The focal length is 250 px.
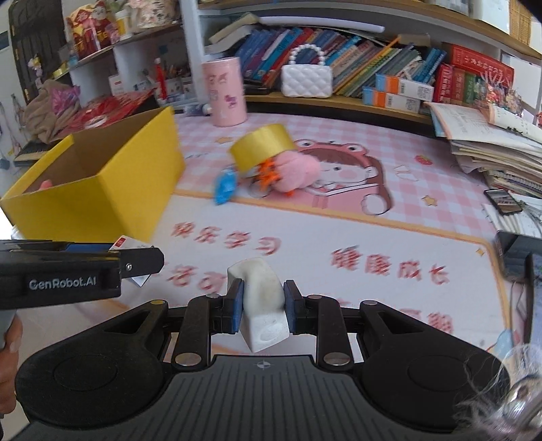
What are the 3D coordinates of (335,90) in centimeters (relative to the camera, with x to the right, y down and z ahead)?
(19.0, -35.0, 57.1)

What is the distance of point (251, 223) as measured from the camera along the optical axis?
1.009 feet

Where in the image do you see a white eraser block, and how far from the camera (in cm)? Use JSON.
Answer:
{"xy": [263, 302], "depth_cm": 12.0}

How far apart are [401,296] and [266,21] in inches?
25.46

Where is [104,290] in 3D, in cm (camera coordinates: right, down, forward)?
(-7.4, 3.1, 10.0)

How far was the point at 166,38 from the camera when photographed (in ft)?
2.635

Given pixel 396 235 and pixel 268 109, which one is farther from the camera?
pixel 268 109

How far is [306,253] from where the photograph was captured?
10.54 inches

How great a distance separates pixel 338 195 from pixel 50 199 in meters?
0.369

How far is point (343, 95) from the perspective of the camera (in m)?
0.577

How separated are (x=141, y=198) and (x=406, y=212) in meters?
0.340

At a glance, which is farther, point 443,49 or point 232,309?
point 443,49

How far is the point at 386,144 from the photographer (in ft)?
1.481

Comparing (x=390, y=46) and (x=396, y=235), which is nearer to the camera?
(x=396, y=235)

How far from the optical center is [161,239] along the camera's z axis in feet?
0.985

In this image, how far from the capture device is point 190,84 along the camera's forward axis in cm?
77.9

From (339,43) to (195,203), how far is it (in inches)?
20.96

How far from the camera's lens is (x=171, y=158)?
1.212 ft
